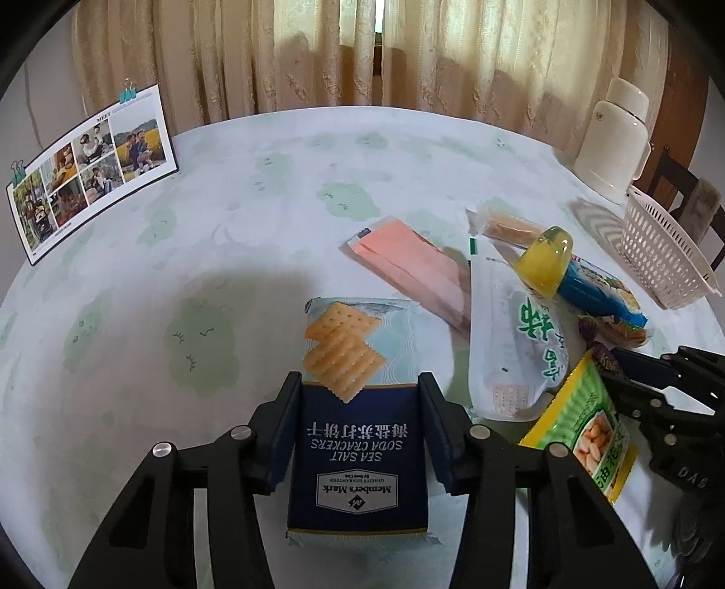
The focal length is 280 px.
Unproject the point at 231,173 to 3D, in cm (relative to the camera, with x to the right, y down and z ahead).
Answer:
(-14.8, -15.3, 26.7)

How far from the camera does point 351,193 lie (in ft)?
0.778

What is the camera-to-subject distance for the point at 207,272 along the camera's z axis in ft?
0.564

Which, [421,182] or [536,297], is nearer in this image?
[536,297]

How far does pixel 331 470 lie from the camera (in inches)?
3.53

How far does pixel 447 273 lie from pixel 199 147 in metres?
0.412

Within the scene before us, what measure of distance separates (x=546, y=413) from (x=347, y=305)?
10.7 centimetres

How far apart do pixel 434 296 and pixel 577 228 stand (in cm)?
23.8

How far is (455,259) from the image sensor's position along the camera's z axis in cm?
18.8

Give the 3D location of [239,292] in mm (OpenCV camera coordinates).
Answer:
(-76, -9, 162)

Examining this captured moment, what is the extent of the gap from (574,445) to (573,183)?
1.496 feet

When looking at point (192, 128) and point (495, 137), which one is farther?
point (192, 128)

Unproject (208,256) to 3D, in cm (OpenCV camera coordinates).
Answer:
(-11.3, -3.8, 18.1)

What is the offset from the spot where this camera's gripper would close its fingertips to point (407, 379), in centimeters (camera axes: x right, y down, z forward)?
(2.0, -0.4, -1.6)

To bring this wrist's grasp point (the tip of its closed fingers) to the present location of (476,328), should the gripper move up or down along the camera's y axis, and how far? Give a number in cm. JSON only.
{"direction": "up", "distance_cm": 2.4}

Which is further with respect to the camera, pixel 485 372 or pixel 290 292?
pixel 290 292

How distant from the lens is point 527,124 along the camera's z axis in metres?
0.692

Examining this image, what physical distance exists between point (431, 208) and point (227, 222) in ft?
0.577

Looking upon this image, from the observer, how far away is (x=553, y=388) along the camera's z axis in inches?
4.19

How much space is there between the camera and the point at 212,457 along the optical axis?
6.4 cm

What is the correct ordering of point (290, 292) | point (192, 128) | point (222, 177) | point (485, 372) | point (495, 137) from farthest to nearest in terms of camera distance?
point (192, 128) → point (495, 137) → point (222, 177) → point (290, 292) → point (485, 372)

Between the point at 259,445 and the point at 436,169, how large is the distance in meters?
0.312

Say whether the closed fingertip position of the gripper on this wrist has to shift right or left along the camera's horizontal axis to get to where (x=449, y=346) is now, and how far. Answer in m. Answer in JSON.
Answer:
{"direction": "right", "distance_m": 0.048}

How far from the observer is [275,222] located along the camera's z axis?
20.7cm

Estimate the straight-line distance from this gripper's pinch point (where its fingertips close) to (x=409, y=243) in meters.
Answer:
0.091

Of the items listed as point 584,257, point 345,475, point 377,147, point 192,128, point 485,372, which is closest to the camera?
point 345,475

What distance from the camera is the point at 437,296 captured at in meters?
0.160
